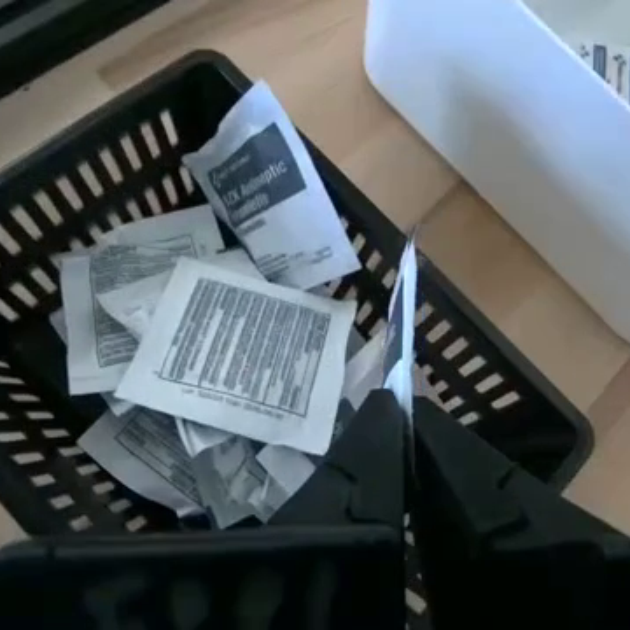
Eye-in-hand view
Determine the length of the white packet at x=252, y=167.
Approx. 5.5 cm
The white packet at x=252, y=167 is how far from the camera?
Approx. 16.4 cm
